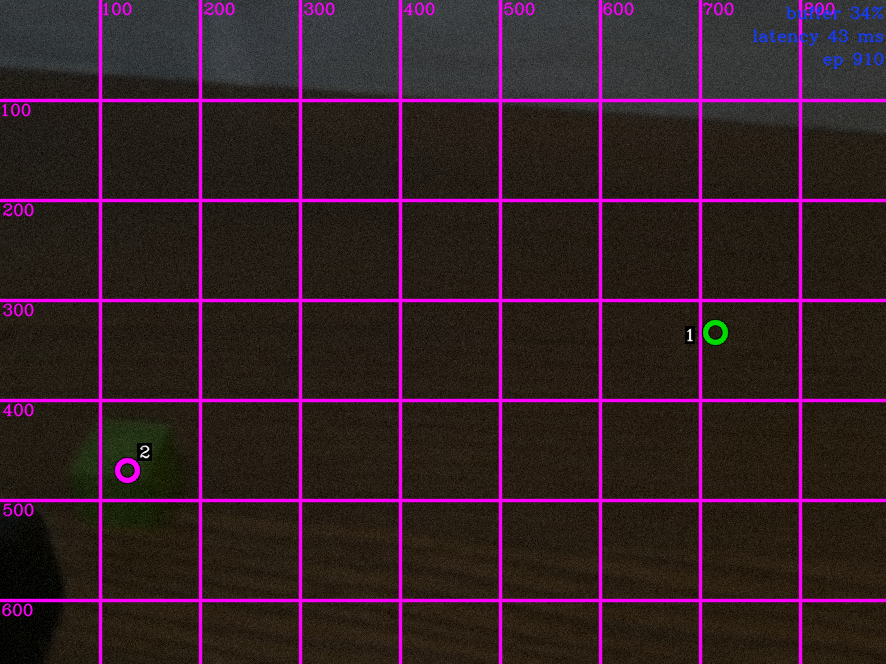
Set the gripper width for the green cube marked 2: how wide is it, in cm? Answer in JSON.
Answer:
{"answer_cm": 3.7}
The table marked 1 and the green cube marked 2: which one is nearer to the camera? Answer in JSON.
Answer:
{"answer": "green cube"}
